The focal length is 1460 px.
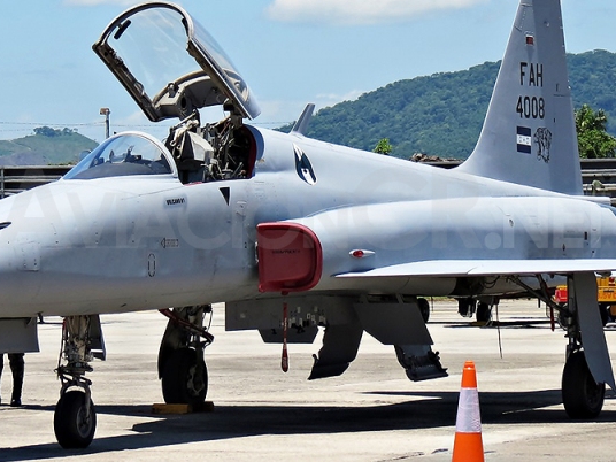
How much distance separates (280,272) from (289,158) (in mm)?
1299

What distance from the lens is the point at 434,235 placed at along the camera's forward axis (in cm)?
1587

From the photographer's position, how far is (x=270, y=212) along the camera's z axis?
14512mm

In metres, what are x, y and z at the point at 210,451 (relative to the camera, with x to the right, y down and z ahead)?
(-0.83, 1.89, 12.51)

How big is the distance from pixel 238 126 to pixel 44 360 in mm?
11528

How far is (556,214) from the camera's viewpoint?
1755 centimetres

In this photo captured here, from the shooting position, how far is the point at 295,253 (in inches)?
566

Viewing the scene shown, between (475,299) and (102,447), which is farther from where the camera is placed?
(475,299)

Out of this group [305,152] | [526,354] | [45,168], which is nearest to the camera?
[305,152]

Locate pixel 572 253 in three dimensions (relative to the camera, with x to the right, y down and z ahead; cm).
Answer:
(320, 27, 1762)

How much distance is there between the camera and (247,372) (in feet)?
72.4

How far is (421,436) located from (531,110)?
6.97 meters

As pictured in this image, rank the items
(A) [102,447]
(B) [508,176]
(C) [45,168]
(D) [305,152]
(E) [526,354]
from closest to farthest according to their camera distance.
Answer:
(A) [102,447], (D) [305,152], (B) [508,176], (E) [526,354], (C) [45,168]

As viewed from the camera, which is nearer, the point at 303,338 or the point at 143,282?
the point at 143,282

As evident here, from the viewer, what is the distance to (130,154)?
13590mm

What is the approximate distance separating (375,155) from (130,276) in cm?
445

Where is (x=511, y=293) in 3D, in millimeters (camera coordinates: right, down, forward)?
(2383, 731, 17059)

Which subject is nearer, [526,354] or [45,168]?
[526,354]

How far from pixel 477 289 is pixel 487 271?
5.77 feet

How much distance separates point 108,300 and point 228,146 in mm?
2587

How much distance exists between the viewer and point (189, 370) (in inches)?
633

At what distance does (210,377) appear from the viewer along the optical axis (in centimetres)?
2124

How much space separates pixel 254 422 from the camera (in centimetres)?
1513
